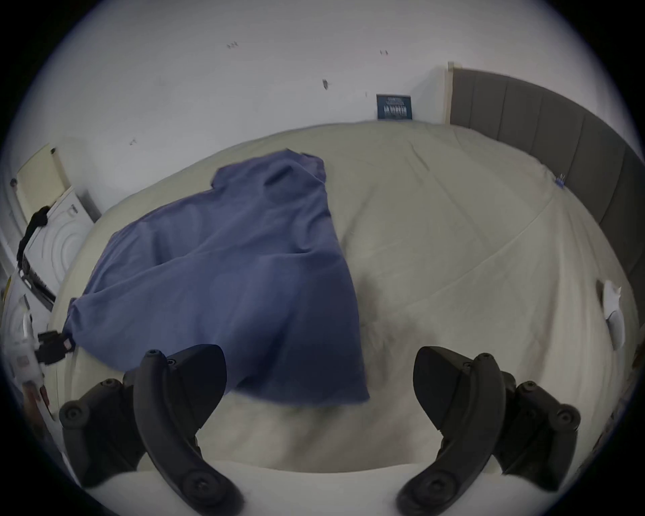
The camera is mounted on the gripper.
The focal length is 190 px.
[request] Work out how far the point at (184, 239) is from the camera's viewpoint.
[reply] About 21.8 centimetres
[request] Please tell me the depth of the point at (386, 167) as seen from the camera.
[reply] About 29.2 centimetres
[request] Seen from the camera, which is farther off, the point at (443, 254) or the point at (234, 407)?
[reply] The point at (443, 254)
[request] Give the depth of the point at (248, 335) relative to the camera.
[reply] About 16.1 centimetres
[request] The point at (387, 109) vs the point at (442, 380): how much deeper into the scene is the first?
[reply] About 57.8 centimetres
